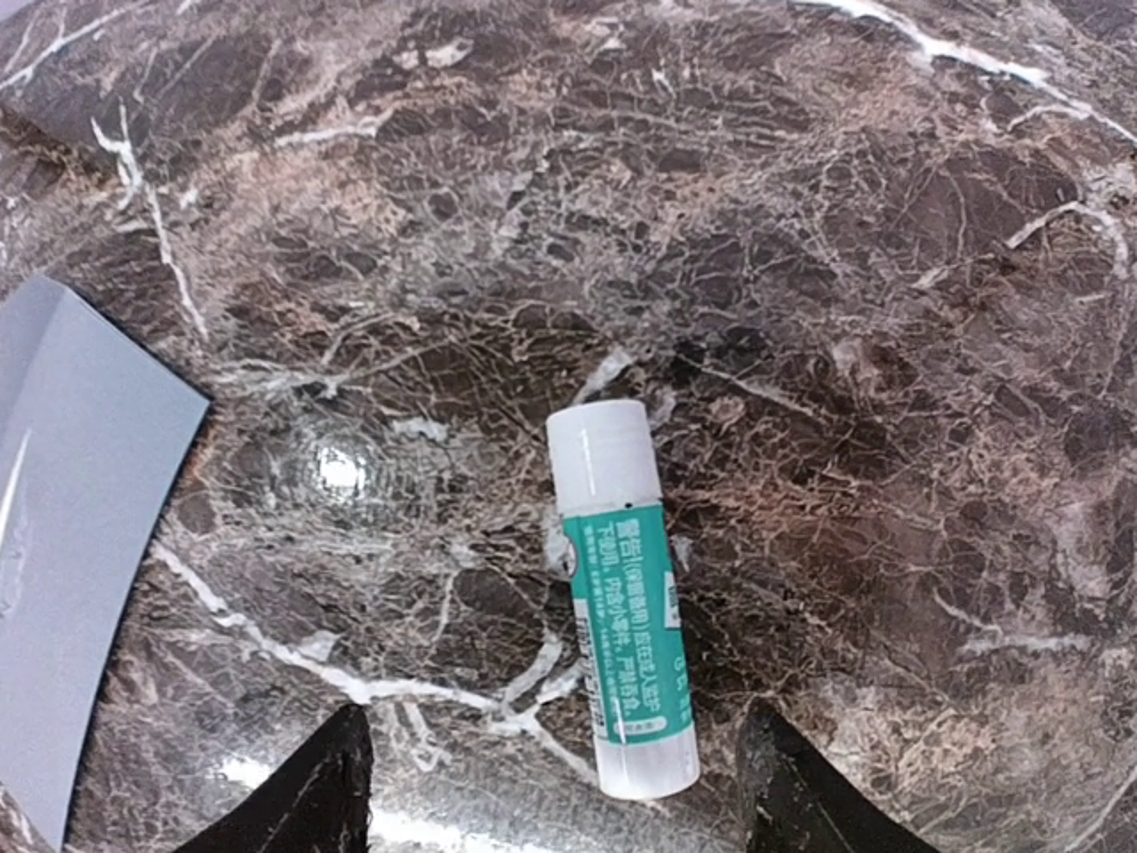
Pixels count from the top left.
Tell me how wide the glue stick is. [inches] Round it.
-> 1 inch
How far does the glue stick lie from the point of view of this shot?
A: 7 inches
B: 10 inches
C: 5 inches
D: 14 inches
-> C: 5 inches
